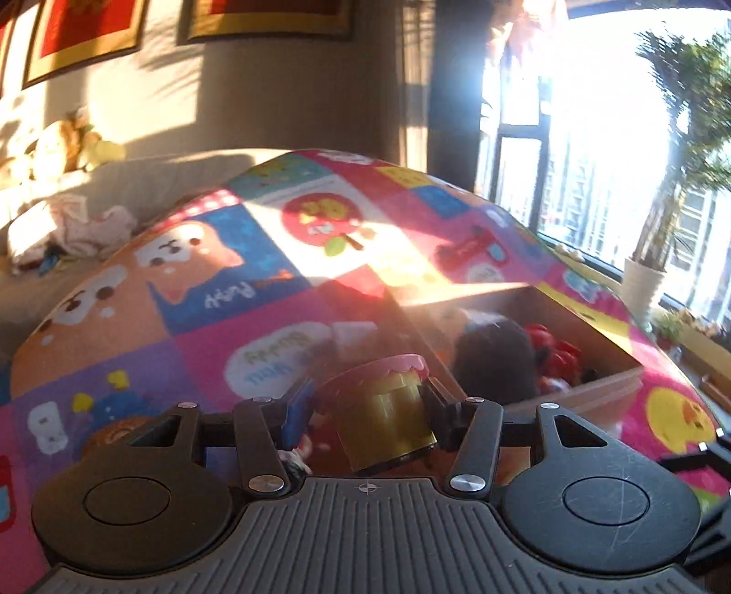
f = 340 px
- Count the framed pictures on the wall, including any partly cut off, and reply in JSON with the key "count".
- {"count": 3}
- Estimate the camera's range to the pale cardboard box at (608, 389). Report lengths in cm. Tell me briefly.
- Maybe 21.2 cm.
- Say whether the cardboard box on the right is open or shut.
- The cardboard box is open.
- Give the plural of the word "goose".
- Geese
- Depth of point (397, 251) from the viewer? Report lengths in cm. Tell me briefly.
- Estimated at 52.9 cm.
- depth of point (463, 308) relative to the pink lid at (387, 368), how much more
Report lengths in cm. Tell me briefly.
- 24.8 cm farther.
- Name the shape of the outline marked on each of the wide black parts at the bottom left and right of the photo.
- Each outline is round, looking like an oval from this angle.
